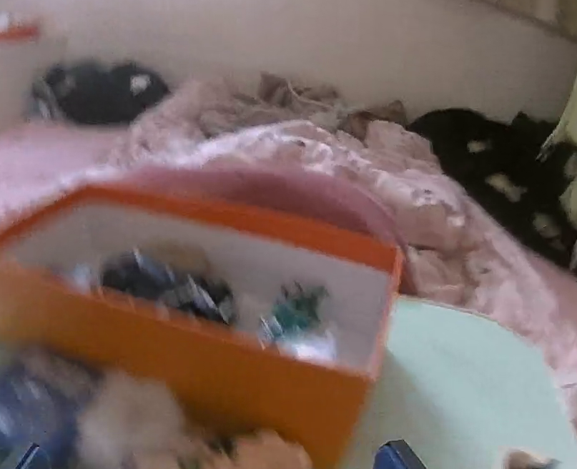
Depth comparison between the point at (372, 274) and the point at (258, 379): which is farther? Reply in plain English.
The point at (372, 274) is deeper.
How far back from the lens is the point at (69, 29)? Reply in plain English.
The depth is 1392 millimetres.
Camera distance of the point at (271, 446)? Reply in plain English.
The camera is 173 millimetres from the point at (271, 446).
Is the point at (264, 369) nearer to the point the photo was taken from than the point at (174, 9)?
Yes.
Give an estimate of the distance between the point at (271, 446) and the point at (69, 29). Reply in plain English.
Roughly 1699 millimetres in a straight line.
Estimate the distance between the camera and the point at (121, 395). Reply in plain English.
Around 181 millimetres.
